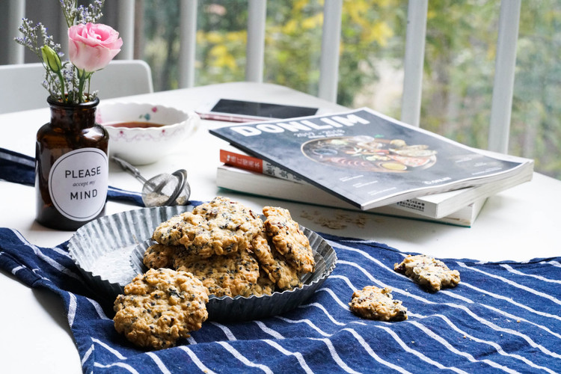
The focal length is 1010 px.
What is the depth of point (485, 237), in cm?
96.0
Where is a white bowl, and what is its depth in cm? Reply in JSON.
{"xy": [145, 136], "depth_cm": 107.6}
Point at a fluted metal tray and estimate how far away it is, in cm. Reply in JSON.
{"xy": [129, 247], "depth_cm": 87.8}
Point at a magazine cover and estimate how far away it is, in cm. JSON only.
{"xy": [369, 157], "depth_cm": 104.5}
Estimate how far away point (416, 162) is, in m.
1.037
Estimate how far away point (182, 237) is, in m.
0.779
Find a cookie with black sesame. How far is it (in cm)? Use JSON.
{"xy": [211, 228], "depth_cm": 78.1}
